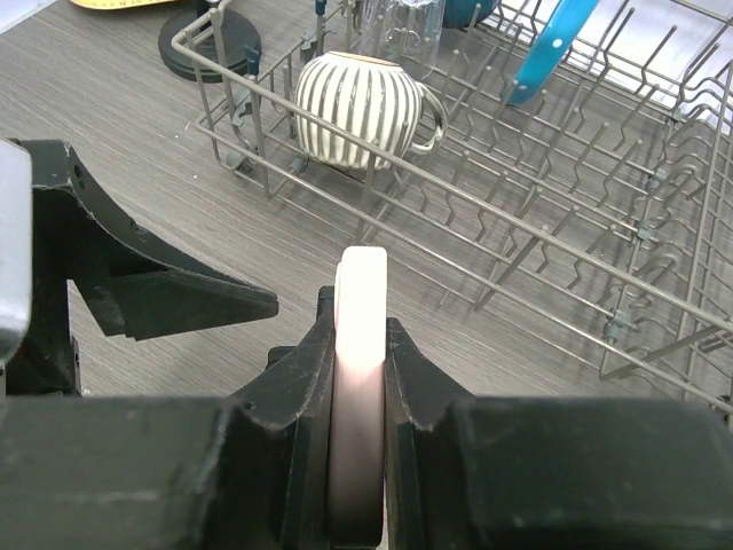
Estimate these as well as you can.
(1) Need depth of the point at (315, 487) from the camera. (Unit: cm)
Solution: About 7.6 cm from the camera.
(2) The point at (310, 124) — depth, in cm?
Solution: The camera is 33.8 cm from the point at (310, 124).
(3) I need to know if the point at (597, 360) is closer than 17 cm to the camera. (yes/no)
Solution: No
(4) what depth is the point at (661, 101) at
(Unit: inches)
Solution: Its depth is about 21.6 in.
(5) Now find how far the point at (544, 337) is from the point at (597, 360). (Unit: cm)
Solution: That's roughly 5.0 cm.
